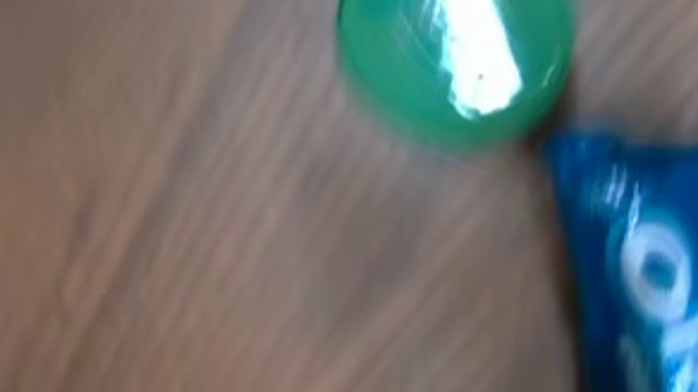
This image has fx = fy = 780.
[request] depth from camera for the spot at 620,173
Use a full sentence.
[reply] The camera sees the spot at 620,173 at a depth of 9.9 in.
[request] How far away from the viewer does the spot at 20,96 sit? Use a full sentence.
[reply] The distance between the camera and the spot at 20,96 comes out to 12.9 in.
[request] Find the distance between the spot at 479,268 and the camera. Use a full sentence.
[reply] The distance from the camera to the spot at 479,268 is 11.6 in.
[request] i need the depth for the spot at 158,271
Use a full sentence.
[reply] The range from the camera to the spot at 158,271 is 12.7 in.
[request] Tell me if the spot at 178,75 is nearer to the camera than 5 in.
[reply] nope
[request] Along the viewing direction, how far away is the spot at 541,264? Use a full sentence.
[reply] In this image, the depth of the spot at 541,264 is roughly 11.5 in.
